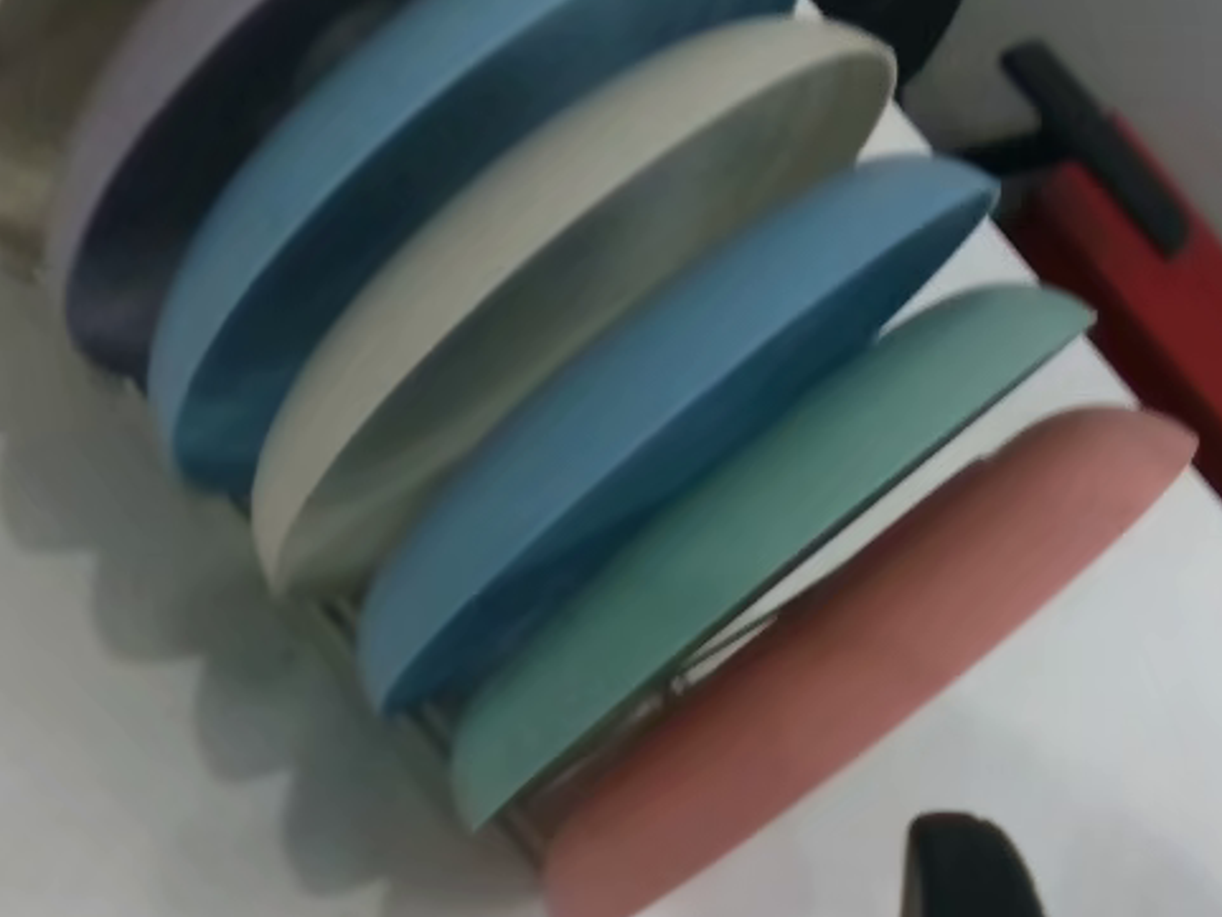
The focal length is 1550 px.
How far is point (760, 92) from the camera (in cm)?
28.2
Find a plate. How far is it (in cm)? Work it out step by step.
Location: (395, 394)
Edge pixels: (255, 519), (834, 27)
Apparent size = sqrt((834 - 255)**2 + (519 - 27)**2) = 760 px
Real size ~ 15.4 cm
Depth = focal length * real size / apparent size = 1550 * 15.4 / 760 = 31.4 cm
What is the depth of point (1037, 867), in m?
0.54
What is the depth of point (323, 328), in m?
0.33
